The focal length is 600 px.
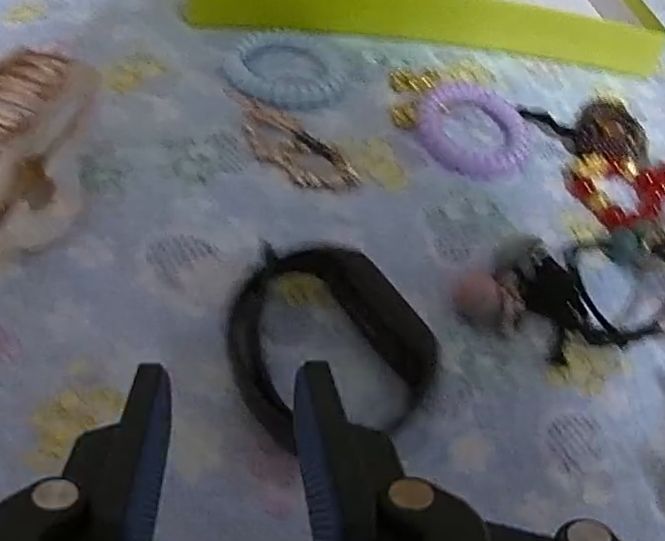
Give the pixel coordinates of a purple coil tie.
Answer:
(476, 126)

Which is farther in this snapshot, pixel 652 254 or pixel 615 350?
pixel 652 254

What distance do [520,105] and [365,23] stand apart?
8.5cm

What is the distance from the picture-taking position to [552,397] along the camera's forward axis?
18.2cm

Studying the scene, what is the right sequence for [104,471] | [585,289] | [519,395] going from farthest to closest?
[585,289], [519,395], [104,471]

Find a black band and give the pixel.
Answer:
(331, 337)

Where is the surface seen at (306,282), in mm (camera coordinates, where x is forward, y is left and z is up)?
(191, 8, -4)

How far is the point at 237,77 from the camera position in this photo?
24.7cm

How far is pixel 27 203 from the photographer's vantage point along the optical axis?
0.17 meters

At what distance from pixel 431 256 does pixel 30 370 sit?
0.447ft

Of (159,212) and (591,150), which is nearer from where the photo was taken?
(159,212)

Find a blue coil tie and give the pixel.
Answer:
[287,66]

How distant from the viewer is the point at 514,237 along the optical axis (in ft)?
0.72

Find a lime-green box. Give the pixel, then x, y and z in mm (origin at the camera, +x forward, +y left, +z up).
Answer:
(418,13), at (273, -46, 125)

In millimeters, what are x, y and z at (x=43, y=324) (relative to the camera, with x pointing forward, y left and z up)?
(164, 86, -17)

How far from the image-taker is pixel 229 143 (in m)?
0.22

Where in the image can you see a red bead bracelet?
(641, 182)

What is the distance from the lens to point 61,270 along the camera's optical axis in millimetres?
176

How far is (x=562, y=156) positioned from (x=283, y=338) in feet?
0.53

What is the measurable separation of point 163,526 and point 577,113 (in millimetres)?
261

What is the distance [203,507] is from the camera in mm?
144

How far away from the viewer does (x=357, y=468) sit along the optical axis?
8.9cm
